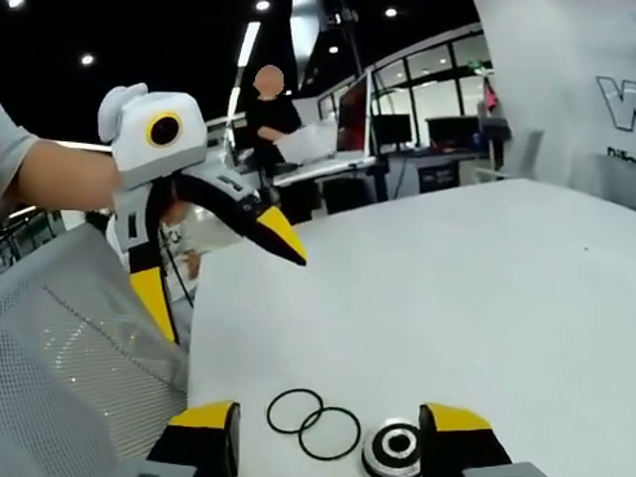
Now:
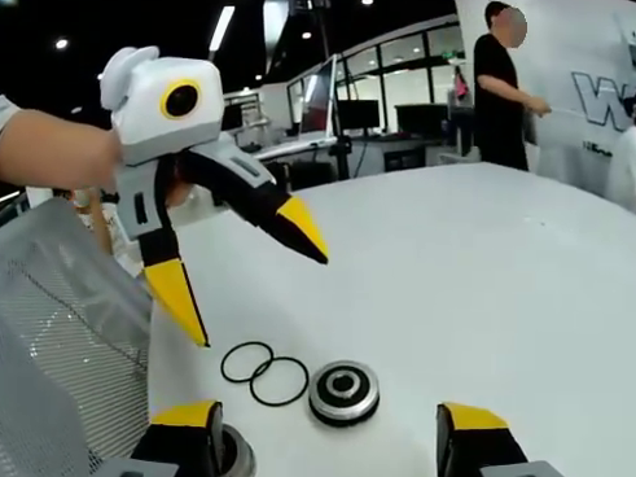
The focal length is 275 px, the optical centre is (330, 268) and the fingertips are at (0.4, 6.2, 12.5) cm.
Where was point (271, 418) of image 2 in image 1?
[321, 472]
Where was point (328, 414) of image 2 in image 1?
[382, 473]
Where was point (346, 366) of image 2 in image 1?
[402, 423]
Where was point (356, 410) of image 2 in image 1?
[410, 469]
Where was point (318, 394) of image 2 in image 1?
[372, 452]
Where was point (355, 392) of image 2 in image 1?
[411, 452]
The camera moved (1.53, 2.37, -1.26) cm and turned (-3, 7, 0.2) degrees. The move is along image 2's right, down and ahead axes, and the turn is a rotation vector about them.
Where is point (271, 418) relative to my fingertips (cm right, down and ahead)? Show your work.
Same point in image 1: (321, 472)
Lens distortion: too large to triangulate
Depth ≈ 15.0 cm
Right of the camera ≈ -3.7 cm
Down from the camera ≈ 9.3 cm
Offset = (right, down, depth) - fingertips = (-3.7, 9.3, 15.0) - (0.4, 6.2, 12.5) = (-4.1, 3.1, 2.5) cm
Between the fingers? no
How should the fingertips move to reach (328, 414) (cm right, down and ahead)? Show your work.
Same point in image 1: (382, 473)
Lens distortion: too large to triangulate
Depth ≈ 13.9 cm
Right of the camera ≈ -0.1 cm
Down from the camera ≈ 8.2 cm
Offset = (right, down, depth) - fingertips = (-0.1, 8.2, 13.9) - (0.4, 6.2, 12.5) = (-0.5, 2.0, 1.4) cm
Between the fingers? no
